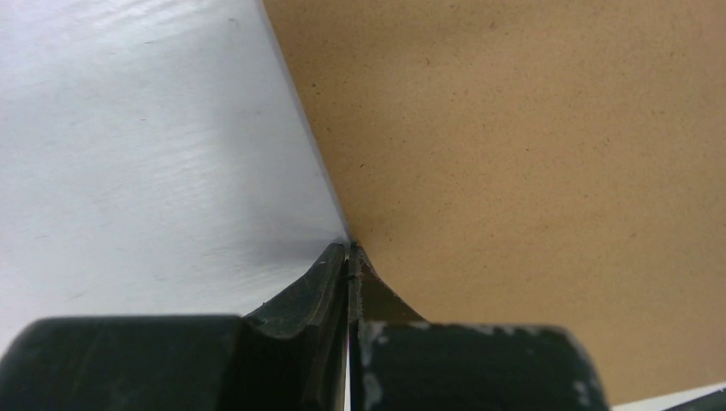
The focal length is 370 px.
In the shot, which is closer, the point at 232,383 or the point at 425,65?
the point at 232,383

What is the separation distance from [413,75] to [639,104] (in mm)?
88

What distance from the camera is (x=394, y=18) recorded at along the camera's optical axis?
103mm

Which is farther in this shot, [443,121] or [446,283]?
[446,283]

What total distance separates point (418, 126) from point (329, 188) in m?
0.038

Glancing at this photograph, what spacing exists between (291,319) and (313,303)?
1.2 cm

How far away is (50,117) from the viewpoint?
0.101m

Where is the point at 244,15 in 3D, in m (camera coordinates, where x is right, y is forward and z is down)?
(-0.031, 0.098, -0.052)

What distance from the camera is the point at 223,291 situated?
14.8cm

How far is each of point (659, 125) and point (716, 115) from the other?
0.023 m

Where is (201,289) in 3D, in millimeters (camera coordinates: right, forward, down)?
(-63, 145, 31)

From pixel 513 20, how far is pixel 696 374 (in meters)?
0.277

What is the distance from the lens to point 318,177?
13.0 cm

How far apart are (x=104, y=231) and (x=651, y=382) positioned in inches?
12.72

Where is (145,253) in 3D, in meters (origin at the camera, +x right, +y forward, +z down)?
(-0.077, 0.131, 0.015)

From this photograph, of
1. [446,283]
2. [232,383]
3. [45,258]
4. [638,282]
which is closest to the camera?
[232,383]

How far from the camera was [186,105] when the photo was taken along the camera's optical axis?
0.107m

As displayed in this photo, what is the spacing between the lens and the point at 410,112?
119 millimetres

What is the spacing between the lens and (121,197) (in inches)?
4.65

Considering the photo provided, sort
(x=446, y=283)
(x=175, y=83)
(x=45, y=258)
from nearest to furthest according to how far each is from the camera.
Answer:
(x=175, y=83)
(x=45, y=258)
(x=446, y=283)

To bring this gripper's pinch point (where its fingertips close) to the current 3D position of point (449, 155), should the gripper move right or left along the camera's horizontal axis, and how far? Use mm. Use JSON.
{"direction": "right", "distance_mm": 36}

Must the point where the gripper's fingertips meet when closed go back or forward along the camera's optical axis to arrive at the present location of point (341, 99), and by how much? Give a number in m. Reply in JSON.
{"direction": "back", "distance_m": 0.035}

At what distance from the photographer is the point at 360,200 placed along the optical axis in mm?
136

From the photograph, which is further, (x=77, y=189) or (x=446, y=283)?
(x=446, y=283)

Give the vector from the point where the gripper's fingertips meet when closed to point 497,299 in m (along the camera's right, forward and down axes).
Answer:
(0.071, 0.028, 0.026)

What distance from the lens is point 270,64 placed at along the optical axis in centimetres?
10.6

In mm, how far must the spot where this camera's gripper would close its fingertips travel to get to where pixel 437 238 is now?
37
